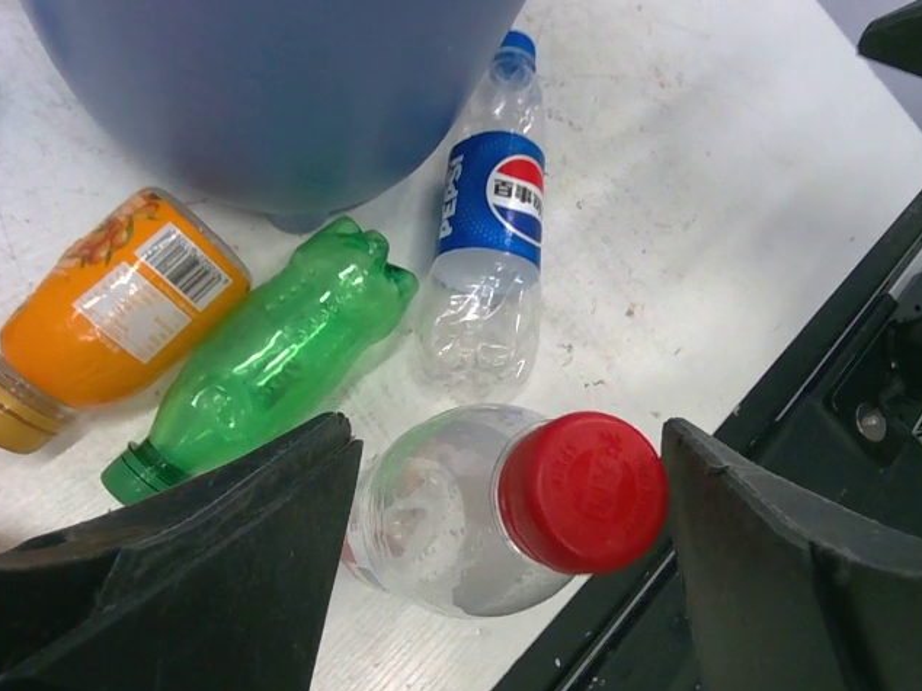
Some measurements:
Q: To carry the Pepsi bottle at pixel (480, 309) over to the green bottle at pixel (278, 352), should the arm head toward the left side of the frame?
A: Yes
Q: Would a left-to-right scan of this photo reach the Pepsi bottle at pixel (480, 309) before the green bottle at pixel (278, 352)?
A: No
